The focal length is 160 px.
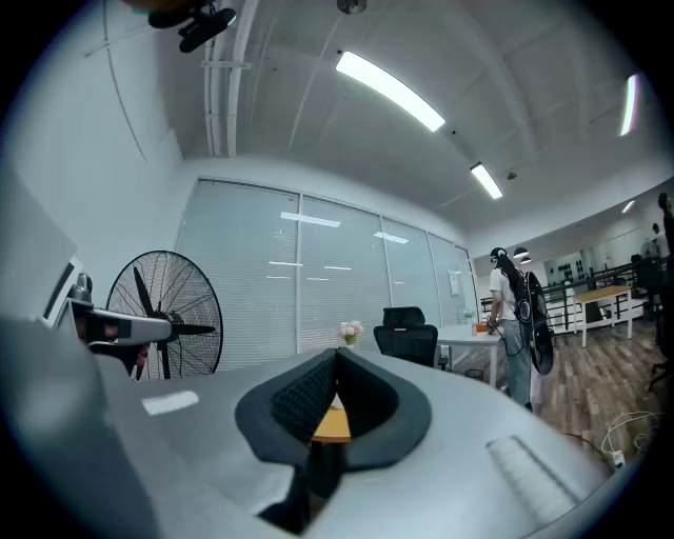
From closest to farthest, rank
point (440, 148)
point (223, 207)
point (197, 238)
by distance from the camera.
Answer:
point (197, 238) < point (223, 207) < point (440, 148)

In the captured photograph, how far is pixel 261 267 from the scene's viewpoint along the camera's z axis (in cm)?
129.7

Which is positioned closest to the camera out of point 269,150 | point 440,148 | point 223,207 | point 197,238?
point 197,238

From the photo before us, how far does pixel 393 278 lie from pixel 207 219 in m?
2.09

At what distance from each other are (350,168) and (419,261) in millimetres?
1754

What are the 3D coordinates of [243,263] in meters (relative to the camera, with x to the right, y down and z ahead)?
(-0.789, -0.053, 1.234)

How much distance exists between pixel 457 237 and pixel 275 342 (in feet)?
14.17

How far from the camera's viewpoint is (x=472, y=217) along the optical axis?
3456mm

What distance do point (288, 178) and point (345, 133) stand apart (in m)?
1.26

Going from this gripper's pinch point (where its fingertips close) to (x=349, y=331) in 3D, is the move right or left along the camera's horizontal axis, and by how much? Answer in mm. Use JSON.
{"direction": "right", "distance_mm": 69}

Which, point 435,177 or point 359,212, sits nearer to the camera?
point 359,212

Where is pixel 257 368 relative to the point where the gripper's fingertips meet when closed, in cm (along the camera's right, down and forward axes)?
(-3.4, -0.2, -3.7)

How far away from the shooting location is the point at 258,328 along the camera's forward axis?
1166 mm

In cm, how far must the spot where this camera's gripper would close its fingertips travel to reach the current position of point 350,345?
85.0

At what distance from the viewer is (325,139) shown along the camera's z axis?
2.02 m

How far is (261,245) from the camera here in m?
1.34

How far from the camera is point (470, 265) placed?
3.47m

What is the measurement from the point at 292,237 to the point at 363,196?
4.048 feet

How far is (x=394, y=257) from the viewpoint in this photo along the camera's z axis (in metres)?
2.05

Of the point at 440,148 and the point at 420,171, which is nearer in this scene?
the point at 440,148

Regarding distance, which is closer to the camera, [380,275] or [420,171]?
[380,275]

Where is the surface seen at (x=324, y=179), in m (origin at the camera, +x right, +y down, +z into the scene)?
(-0.158, -1.149, 1.859)

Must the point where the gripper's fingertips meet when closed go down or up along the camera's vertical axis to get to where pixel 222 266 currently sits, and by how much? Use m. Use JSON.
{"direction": "up", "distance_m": 0.079}

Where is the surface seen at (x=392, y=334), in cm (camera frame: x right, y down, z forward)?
(44.1, 51.7, 119.2)

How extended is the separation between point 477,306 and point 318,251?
420.5 centimetres

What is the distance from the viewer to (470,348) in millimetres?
2578

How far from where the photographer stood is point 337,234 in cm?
172.2
